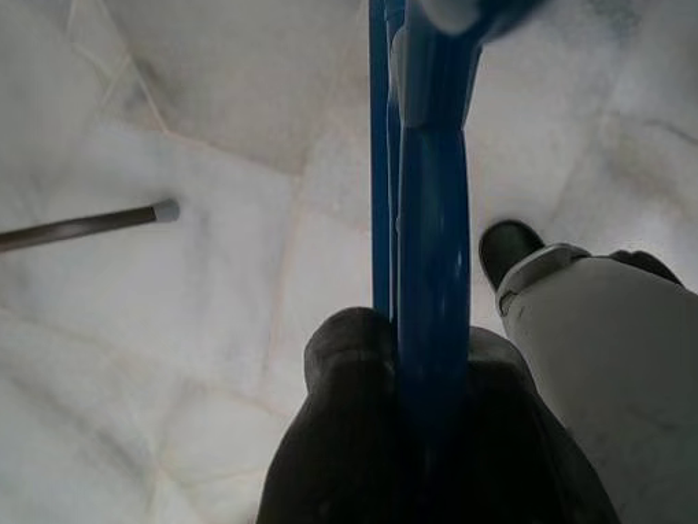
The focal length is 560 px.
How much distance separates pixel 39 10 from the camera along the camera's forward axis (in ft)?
2.176

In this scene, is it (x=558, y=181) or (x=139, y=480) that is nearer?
(x=558, y=181)

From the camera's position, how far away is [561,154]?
57.6 cm

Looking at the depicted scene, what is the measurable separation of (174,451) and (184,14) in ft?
1.813

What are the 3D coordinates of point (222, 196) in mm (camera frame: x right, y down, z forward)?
(-145, -76, 657)

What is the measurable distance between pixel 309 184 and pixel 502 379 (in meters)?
0.575

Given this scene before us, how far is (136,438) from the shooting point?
2.569 feet

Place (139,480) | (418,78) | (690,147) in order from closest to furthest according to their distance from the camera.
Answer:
(418,78)
(690,147)
(139,480)

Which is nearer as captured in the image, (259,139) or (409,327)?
(409,327)

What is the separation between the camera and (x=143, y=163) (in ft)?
2.197

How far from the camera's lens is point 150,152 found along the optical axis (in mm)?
665

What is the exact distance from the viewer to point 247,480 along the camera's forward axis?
0.739 m

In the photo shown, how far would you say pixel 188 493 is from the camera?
768 millimetres

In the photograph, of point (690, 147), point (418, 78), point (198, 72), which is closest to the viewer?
point (418, 78)

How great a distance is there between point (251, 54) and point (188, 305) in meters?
0.313

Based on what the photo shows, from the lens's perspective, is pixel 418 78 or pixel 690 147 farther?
pixel 690 147

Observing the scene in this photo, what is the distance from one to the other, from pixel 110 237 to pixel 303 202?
266 mm

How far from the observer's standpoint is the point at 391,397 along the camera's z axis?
0.228ft

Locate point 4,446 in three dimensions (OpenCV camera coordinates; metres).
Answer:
(-0.524, 0.282, 0.850)

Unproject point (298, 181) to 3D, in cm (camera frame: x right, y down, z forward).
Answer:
(-5.5, -9.0, 63.4)

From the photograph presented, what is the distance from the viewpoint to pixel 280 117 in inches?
24.49

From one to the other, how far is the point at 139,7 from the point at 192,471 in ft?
1.913

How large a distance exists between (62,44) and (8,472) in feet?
2.072
